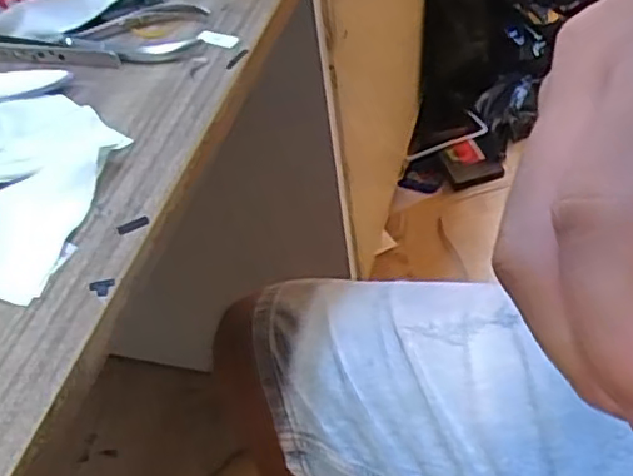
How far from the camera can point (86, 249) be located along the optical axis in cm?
30.7

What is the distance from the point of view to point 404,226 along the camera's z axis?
1.361 metres

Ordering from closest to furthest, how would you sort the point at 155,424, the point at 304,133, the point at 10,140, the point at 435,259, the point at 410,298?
the point at 10,140
the point at 410,298
the point at 304,133
the point at 155,424
the point at 435,259

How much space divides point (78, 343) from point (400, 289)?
28.2cm

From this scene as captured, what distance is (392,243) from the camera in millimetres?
1331

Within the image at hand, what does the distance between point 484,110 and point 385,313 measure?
1.063m

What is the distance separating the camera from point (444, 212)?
4.482 feet

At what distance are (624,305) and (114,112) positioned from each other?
0.283 metres

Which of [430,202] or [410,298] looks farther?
[430,202]

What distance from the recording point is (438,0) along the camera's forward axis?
1.305 meters

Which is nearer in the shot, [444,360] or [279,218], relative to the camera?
[444,360]

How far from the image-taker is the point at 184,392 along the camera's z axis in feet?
3.748

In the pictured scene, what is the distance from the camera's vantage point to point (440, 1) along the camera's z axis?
130.9 cm

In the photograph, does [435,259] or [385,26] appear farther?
[435,259]

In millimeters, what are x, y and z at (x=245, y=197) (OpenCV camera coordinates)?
(-87, -50, 928)

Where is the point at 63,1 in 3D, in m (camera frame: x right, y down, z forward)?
(-0.143, -0.133, 0.425)

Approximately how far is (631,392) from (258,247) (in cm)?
84.7

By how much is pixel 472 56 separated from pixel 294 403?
1052mm

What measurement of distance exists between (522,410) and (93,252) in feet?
0.804

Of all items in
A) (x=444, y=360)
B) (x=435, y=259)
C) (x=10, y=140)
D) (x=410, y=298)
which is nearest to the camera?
(x=10, y=140)

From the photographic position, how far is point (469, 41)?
1.386 meters

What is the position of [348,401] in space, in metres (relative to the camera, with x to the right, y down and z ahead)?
(0.020, 0.102, 0.475)

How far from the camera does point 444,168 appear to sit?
139.5 centimetres
